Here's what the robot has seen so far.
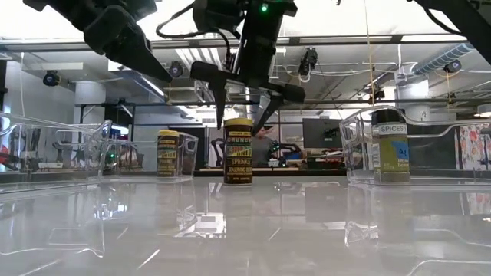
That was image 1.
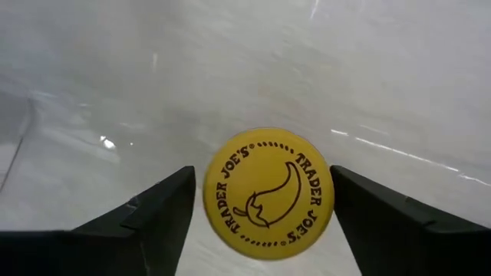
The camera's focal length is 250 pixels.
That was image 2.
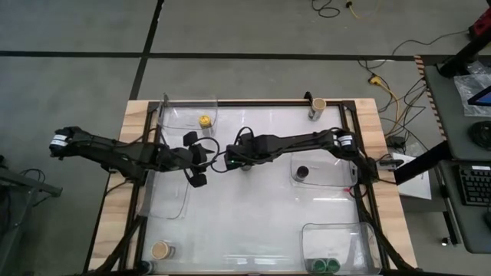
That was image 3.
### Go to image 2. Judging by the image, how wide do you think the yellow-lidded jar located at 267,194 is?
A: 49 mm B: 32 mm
A

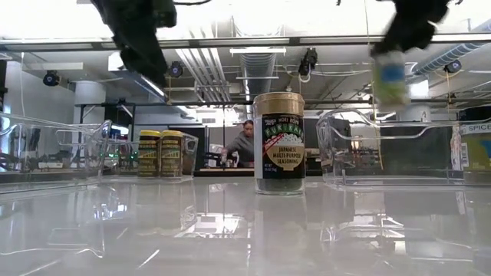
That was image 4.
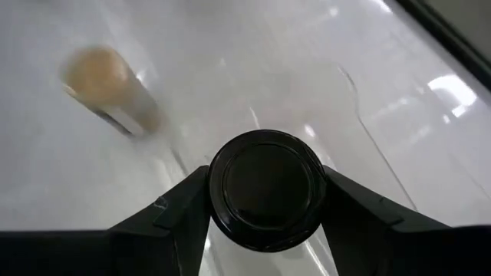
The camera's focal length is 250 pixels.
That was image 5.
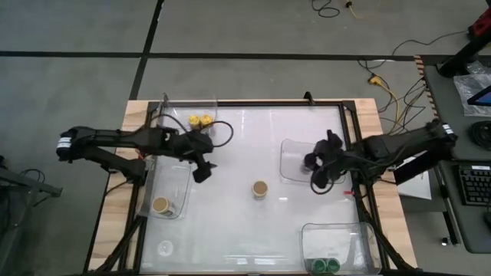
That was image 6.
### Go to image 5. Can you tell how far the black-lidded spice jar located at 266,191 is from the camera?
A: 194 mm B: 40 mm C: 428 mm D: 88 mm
D

